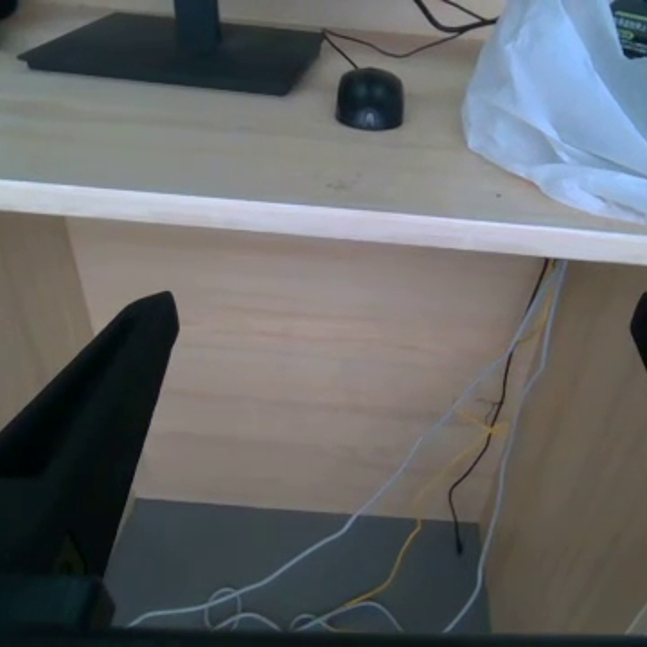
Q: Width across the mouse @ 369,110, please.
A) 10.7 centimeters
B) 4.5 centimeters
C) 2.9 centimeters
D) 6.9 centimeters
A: B) 4.5 centimeters
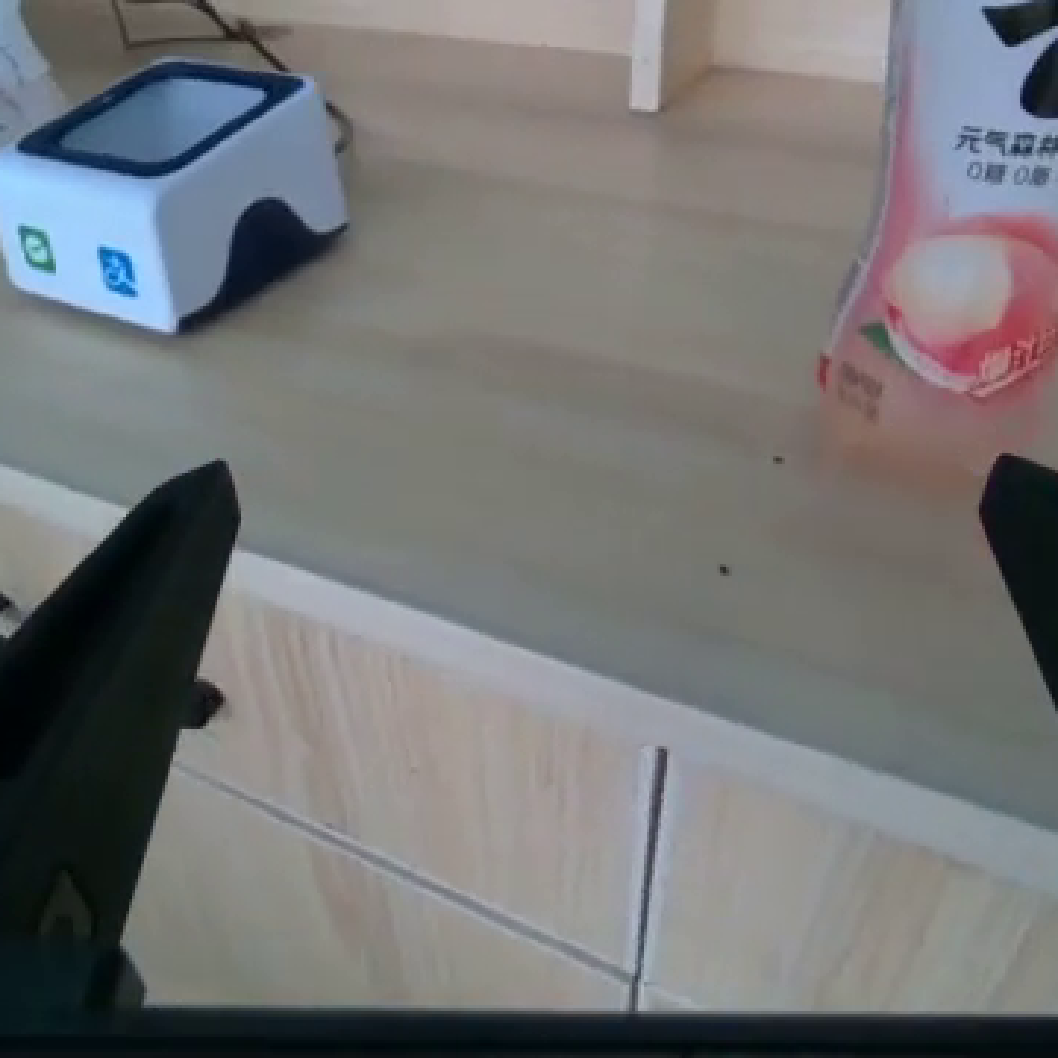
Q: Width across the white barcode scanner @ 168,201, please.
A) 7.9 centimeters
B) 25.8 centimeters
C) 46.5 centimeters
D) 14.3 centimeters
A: D) 14.3 centimeters
